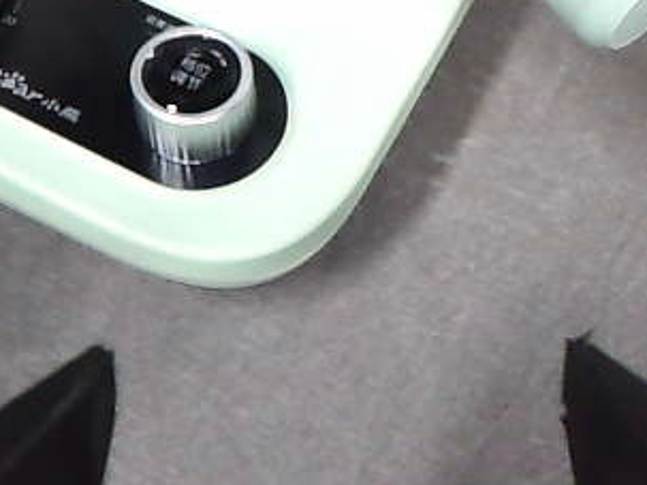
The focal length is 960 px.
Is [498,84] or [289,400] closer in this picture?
[289,400]

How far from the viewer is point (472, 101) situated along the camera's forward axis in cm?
34.7

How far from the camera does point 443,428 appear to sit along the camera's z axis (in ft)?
0.969

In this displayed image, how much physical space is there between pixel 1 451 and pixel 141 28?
0.670 feet

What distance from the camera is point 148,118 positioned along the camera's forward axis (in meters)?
0.254

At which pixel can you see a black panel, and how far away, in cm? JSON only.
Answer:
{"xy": [75, 73], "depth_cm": 27.2}

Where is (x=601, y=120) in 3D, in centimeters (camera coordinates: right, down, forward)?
(10.1, -4.4, 34.6)

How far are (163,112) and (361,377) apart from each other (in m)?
0.105

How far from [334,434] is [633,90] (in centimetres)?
17.0

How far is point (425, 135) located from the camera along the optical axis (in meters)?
0.340

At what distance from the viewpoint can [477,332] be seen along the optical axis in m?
0.309

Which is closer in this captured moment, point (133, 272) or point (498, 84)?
point (133, 272)

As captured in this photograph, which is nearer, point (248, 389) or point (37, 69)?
point (37, 69)

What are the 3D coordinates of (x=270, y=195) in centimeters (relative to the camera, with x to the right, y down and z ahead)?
(-1.5, -1.3, 26.3)

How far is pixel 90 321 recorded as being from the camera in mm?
302

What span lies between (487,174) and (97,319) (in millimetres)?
139

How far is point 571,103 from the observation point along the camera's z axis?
1.145ft

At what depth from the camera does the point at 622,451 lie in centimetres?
10.3
